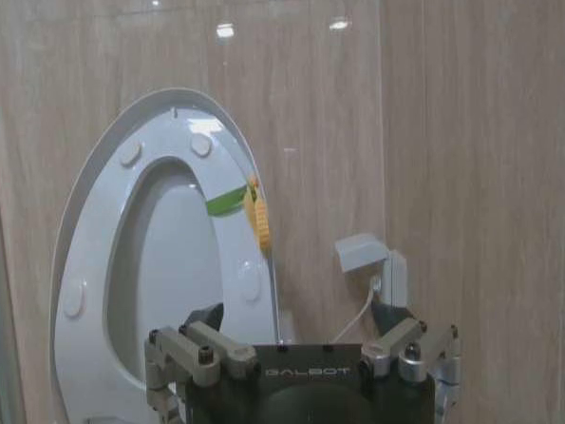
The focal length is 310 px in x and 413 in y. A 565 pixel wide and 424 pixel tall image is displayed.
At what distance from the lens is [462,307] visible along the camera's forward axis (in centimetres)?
47.4

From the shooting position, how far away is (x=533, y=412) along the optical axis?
1.121 feet

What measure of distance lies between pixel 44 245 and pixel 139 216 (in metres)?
0.490

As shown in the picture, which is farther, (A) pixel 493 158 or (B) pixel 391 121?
(B) pixel 391 121

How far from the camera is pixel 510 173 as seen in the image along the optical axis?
14.60 inches

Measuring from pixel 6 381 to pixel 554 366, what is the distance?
1210 millimetres

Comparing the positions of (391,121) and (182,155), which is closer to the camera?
(182,155)

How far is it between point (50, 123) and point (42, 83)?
0.081 meters

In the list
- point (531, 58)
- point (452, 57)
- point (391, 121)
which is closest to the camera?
point (531, 58)

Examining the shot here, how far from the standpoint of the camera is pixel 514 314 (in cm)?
36.7

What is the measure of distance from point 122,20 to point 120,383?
685 mm

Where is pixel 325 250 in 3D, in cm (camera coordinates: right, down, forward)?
(12.0, 8.0, 85.3)

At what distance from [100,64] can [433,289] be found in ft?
2.971

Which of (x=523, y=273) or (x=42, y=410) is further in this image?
(x=42, y=410)

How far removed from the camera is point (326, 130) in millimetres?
835

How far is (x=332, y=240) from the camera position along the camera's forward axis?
0.851m

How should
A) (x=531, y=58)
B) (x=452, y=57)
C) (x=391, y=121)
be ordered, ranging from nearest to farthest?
(x=531, y=58) < (x=452, y=57) < (x=391, y=121)

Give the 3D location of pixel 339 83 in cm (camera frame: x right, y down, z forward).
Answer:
(15.4, -25.9, 82.7)

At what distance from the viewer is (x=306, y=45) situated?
0.820 metres

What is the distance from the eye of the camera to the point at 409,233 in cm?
67.8

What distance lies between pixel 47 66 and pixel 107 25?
0.604 feet

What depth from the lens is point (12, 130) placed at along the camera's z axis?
84.8 centimetres

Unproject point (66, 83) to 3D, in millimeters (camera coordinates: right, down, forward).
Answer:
(-577, -258, 833)
